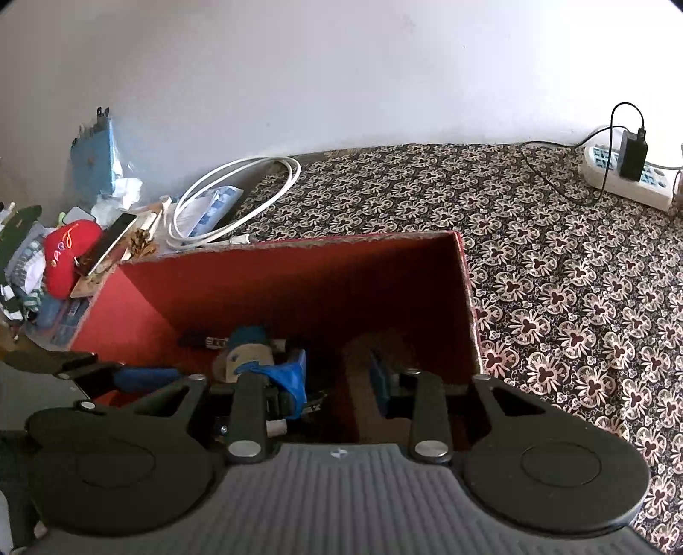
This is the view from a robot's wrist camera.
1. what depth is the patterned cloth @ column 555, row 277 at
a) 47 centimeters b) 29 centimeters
b
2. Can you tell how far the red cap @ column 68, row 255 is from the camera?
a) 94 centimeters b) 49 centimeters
b
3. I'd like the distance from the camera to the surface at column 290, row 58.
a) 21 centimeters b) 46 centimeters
b
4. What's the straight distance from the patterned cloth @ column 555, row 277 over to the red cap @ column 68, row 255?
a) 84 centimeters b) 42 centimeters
a
